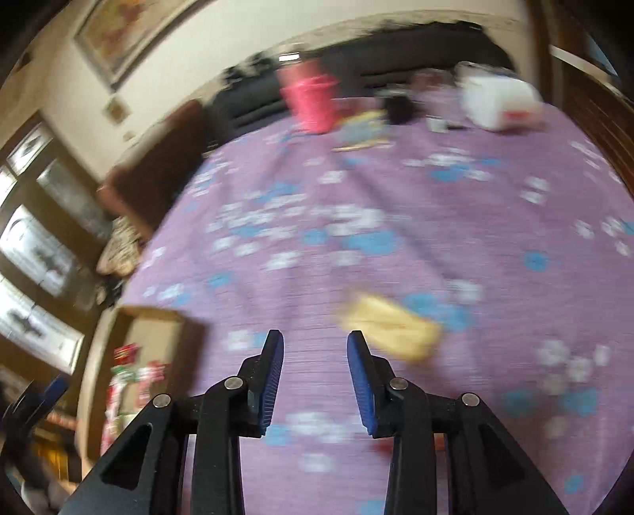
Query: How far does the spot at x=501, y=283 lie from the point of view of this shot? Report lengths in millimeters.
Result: 159
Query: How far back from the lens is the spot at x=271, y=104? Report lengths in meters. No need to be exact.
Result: 1.14
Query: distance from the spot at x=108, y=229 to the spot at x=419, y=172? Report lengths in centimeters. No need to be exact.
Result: 352
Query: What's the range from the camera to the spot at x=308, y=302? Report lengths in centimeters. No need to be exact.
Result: 22
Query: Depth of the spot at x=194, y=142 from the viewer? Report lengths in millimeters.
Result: 1340
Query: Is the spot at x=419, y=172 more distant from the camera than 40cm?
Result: no
